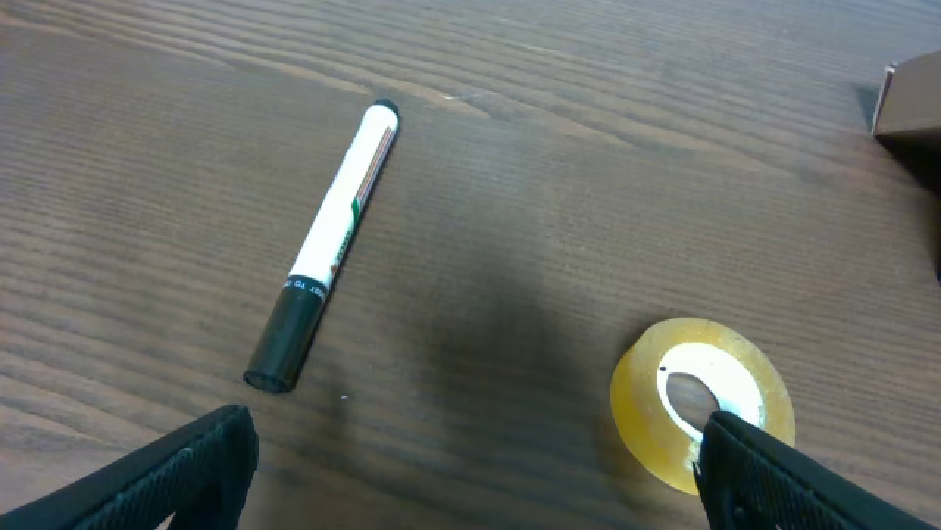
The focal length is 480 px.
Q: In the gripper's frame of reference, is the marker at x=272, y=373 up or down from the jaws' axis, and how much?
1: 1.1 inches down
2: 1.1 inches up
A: 1
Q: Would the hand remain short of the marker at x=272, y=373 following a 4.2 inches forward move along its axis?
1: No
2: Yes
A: 1
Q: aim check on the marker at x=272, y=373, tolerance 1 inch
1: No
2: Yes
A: 1
